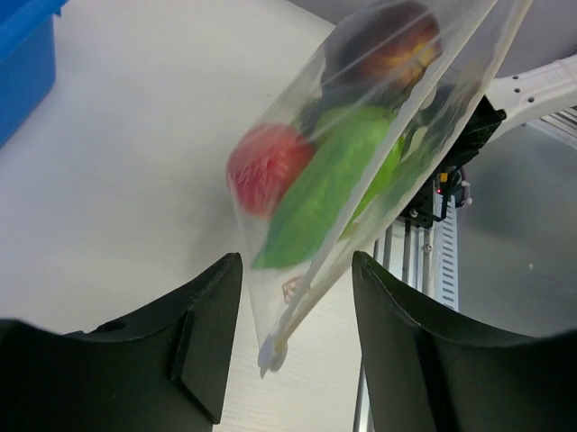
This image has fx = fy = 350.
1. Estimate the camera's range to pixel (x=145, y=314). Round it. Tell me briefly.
Estimated at 3 inches.
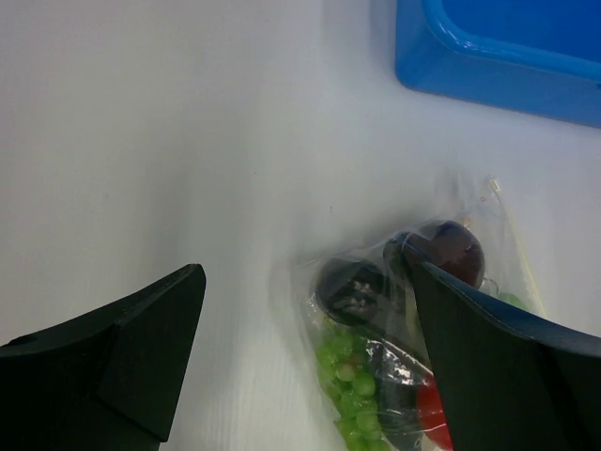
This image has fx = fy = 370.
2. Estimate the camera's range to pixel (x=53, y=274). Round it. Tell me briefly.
Estimated at 12 inches.
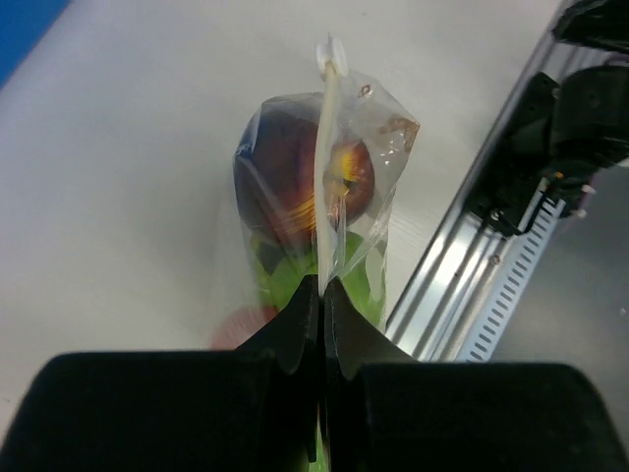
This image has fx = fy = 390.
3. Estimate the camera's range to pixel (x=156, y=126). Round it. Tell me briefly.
Estimated at 14 inches.
